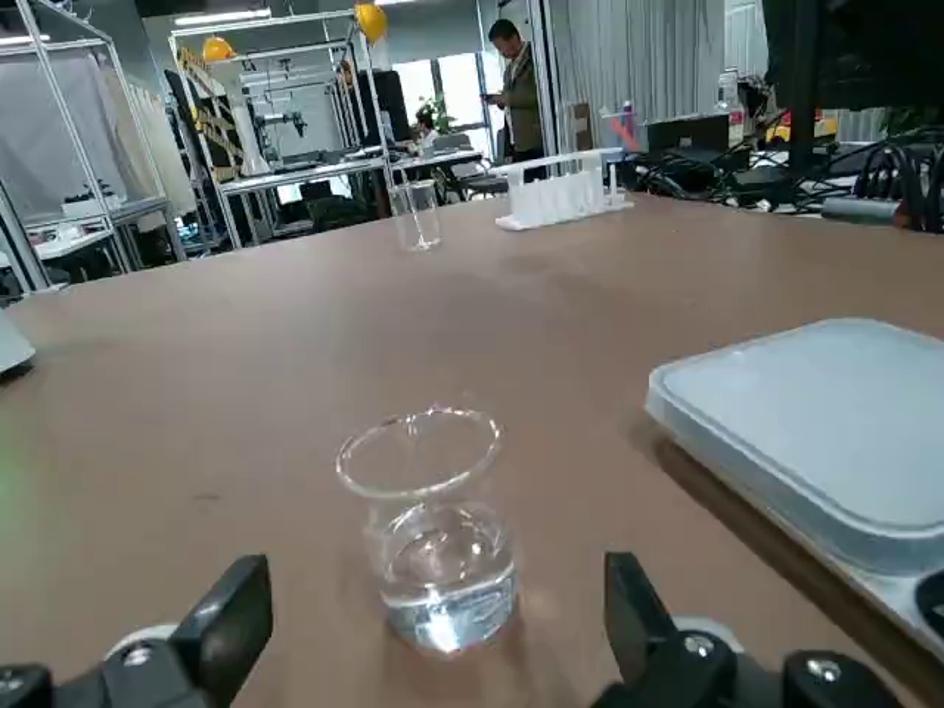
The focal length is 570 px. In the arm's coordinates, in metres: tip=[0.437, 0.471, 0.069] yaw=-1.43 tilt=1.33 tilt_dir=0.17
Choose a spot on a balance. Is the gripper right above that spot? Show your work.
Balance: at (825, 428)
Where the gripper would land: below the picture
Offset right in the picture ≈ 0.149 m
Offset up in the picture ≈ 0.078 m
Picture right, in the arm's axes = (cos(yaw), sin(yaw)) = (cos(-1.43), sin(-1.43)) = (0.140, -0.990)
Picture up, in the arm's axes = (-sin(yaw), cos(yaw)) = (0.990, 0.140)
Move = offset right × picture right + offset up × picture up = 0.149 × (0.140, -0.990) + 0.078 × (0.990, 0.140) = (0.098, -0.137) m
Target = tip + move = (0.437, 0.471) + (0.098, -0.137) = (0.535, 0.334) m
Distance to move = √(0.098² + (-0.137)²) = 0.168 m
Lined up (within 0.02 m)? 0.168 ≥ 0.02, so no
